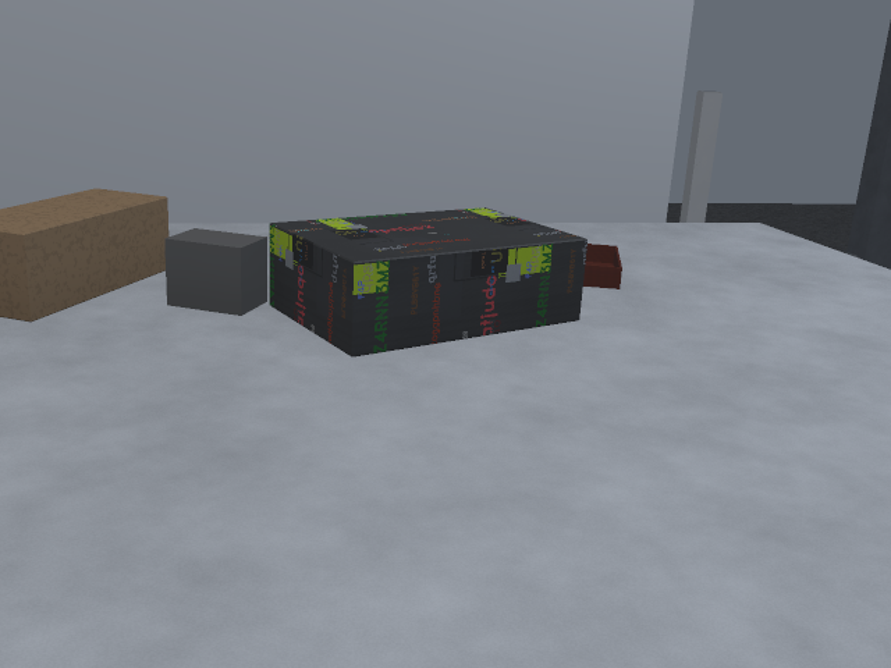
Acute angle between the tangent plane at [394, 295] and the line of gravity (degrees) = 0°
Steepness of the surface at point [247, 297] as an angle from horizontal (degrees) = 90°
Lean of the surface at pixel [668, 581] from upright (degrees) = 90°
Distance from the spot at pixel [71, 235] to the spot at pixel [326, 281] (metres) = 0.17 m
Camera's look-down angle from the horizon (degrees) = 18°
